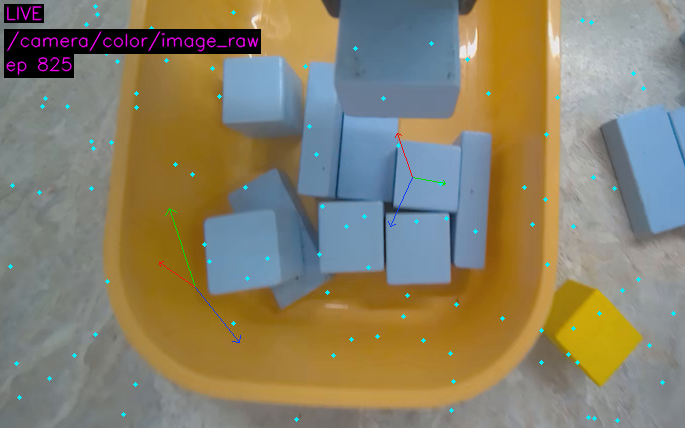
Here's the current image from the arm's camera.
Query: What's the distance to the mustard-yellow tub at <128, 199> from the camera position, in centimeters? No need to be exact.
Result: about 14 cm
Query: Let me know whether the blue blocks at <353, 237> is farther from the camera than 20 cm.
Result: no
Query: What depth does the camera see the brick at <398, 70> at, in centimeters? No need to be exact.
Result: about 7 cm
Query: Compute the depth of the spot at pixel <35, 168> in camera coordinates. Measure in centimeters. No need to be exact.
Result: about 22 cm
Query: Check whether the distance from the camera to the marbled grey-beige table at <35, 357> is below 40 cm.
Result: yes
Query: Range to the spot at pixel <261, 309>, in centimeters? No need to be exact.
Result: about 19 cm
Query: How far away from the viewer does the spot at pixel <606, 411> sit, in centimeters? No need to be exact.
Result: about 17 cm
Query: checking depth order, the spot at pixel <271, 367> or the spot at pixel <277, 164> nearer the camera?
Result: the spot at pixel <271, 367>
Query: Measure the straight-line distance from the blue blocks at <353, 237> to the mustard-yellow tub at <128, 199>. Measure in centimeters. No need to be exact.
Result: about 9 cm
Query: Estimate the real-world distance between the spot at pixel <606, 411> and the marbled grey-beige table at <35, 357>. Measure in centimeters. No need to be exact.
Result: about 31 cm
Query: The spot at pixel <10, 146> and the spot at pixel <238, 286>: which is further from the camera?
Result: the spot at pixel <10, 146>
